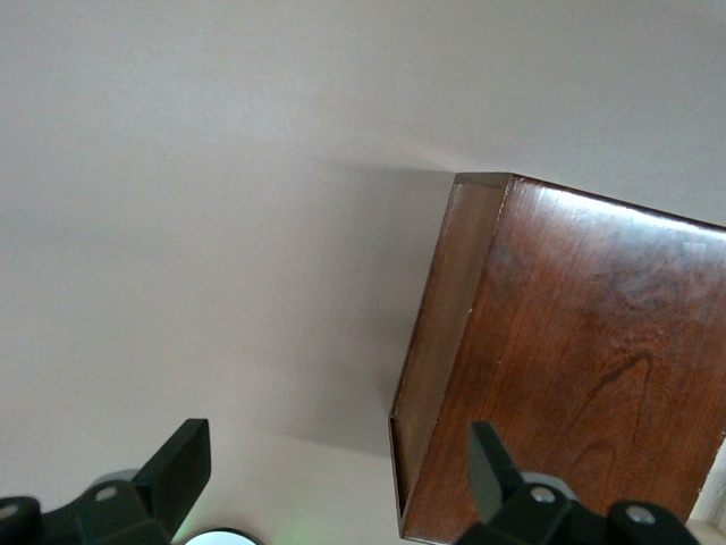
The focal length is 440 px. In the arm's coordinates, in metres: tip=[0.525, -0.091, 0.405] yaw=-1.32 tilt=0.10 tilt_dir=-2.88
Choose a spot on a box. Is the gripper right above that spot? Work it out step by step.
Box: pixel (568, 363)
Going straight down, the gripper lands at: (358, 264)
Gap right in the image ≈ 0.182 m
Gap up in the image ≈ -0.055 m
Image right, in the arm's axes = (cos(yaw), sin(yaw)) = (cos(-1.32), sin(-1.32)) = (0.248, -0.969)
Image up, in the arm's axes = (-sin(yaw), cos(yaw)) = (0.969, 0.248)
Move = gap right × image right + gap up × image up = 0.182 × (0.248, -0.969) + (-0.055) × (0.969, 0.248) = (-0.008, -0.190) m
New position = tip + move = (0.525, -0.091) + (-0.008, -0.190) = (0.517, -0.281) m
Length of the move = √((-0.008)² + (-0.190)²) = 0.190 m
Lined up (within 0.02 m)? 0.190 ≥ 0.02, so no
